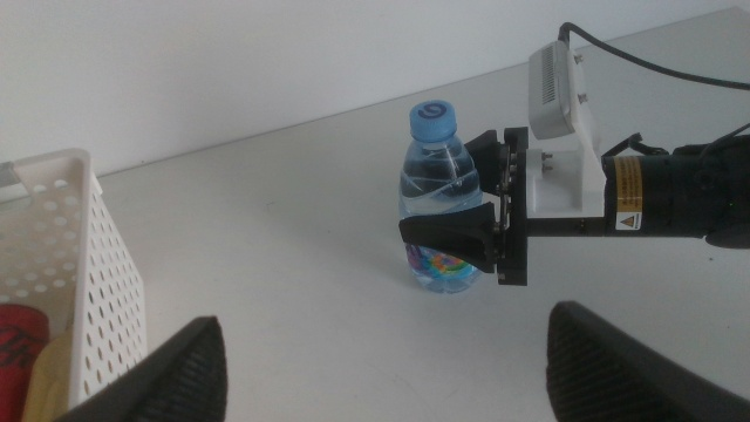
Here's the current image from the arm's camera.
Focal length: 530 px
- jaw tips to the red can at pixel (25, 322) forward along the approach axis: 24.5 centimetres.
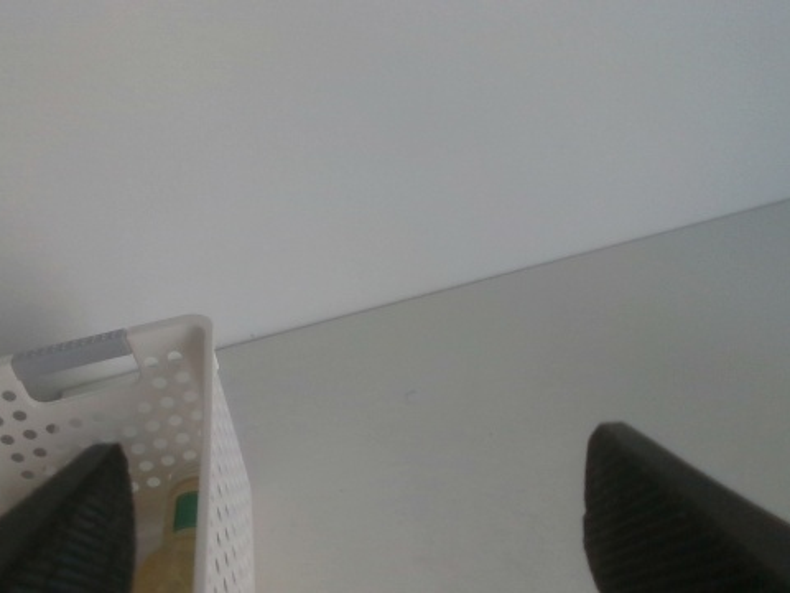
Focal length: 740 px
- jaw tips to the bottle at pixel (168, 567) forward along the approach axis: 24.5 centimetres.
